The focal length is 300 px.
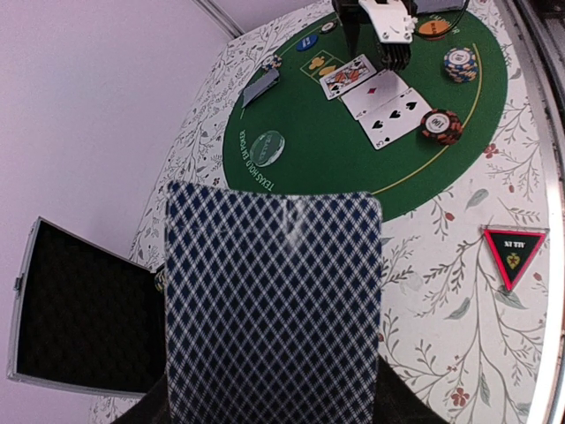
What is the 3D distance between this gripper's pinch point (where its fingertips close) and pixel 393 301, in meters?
0.200

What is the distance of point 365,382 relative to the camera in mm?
66

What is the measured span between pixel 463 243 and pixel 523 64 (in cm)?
24.7

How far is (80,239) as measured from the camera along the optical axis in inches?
13.82

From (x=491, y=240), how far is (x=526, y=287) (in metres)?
0.054

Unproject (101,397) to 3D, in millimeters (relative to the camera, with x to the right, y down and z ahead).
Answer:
(-373, 396, 468)

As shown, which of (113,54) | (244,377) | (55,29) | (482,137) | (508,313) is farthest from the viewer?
(113,54)

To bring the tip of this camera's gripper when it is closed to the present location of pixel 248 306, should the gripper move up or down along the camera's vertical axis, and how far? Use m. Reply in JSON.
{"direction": "up", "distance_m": 0.029}

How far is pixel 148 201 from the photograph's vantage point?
640 millimetres

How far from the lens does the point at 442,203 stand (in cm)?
26.7

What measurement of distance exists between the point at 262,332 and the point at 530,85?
1.251 feet

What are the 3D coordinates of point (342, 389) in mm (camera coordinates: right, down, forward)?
(16, 45, 65)

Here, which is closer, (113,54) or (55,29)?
(55,29)

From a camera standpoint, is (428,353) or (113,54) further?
(113,54)

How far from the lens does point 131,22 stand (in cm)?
56.9

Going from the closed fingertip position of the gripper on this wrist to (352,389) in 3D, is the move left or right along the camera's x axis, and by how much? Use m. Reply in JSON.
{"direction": "right", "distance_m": 0.018}

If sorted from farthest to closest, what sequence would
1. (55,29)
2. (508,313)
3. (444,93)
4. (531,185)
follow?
(55,29), (444,93), (531,185), (508,313)

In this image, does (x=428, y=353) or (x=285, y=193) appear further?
(x=285, y=193)

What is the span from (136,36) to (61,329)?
2.108 feet

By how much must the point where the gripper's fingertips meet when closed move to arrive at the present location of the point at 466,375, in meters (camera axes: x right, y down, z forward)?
(0.155, 0.088, 0.097)

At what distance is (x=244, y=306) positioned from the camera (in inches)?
2.68

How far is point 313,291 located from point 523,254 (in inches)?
9.43

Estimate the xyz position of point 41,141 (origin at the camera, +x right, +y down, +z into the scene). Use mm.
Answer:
(-459, -127, 443)

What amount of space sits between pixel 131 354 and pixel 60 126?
1.475 feet

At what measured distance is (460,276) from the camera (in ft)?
0.756

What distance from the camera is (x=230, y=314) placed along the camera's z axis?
0.067 metres

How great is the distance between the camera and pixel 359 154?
0.350 m
